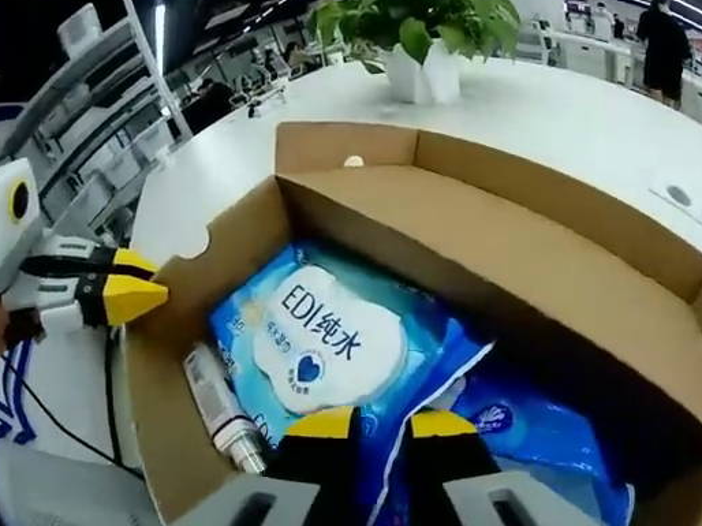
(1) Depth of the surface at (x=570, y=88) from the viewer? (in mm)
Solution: 418 mm.
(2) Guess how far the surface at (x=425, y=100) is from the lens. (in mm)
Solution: 466 mm.
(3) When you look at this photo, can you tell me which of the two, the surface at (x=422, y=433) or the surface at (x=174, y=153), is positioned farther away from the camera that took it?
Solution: The surface at (x=174, y=153).
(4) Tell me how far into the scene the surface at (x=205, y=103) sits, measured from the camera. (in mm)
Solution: 2338 mm.
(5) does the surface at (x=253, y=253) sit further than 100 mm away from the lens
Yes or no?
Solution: Yes.
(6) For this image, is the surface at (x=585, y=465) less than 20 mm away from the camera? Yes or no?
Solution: No.
